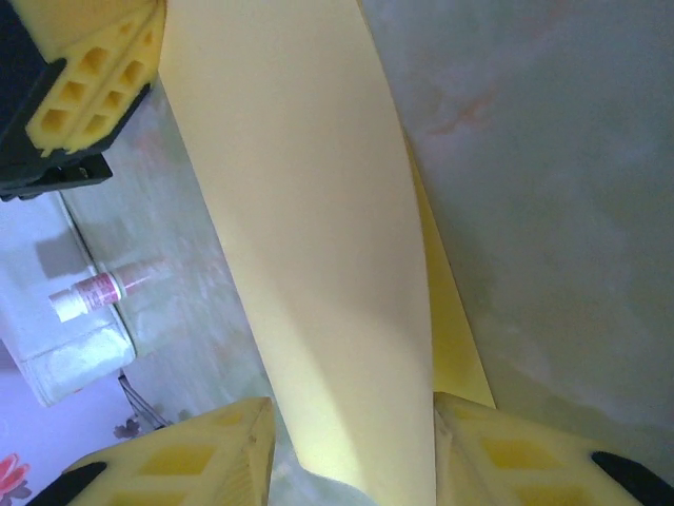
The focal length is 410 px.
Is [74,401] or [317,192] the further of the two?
[74,401]

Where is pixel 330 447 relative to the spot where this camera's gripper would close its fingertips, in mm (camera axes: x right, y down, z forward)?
(-6, 38, 65)

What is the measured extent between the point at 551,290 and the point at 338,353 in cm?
7.3

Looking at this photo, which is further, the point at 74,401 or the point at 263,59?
the point at 74,401

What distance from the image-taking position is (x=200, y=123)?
5.57 inches

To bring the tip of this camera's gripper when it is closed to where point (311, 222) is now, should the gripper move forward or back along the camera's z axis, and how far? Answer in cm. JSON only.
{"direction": "forward", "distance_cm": 2.3}

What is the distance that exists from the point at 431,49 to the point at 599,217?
0.04 metres

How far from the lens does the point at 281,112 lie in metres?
0.11

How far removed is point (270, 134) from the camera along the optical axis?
0.374ft

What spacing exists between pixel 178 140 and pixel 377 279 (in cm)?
10.6

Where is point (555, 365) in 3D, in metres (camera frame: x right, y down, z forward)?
(0.040, 0.021, 0.076)

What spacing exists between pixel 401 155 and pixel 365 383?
0.07 meters

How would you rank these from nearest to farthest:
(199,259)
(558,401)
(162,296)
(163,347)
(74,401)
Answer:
(558,401)
(199,259)
(162,296)
(163,347)
(74,401)

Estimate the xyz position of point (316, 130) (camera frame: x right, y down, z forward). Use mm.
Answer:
(-6, -30, 100)

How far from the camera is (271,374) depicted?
0.572ft

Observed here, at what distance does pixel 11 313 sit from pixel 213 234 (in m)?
0.33

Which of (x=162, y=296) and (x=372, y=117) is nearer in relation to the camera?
(x=372, y=117)

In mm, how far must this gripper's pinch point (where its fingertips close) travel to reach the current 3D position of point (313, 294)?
43

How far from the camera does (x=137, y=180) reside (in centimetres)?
21.7

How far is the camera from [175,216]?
19.4 cm

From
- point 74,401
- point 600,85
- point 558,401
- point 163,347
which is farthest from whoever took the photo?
point 74,401

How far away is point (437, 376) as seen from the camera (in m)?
0.10

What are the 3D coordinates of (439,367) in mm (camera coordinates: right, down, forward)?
(24, 27, 99)

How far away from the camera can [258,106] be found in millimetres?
114

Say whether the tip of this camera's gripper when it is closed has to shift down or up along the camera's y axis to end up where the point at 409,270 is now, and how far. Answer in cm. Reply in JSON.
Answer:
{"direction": "up", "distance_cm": 3.3}

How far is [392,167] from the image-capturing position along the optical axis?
0.09 metres

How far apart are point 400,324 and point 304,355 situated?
0.05m
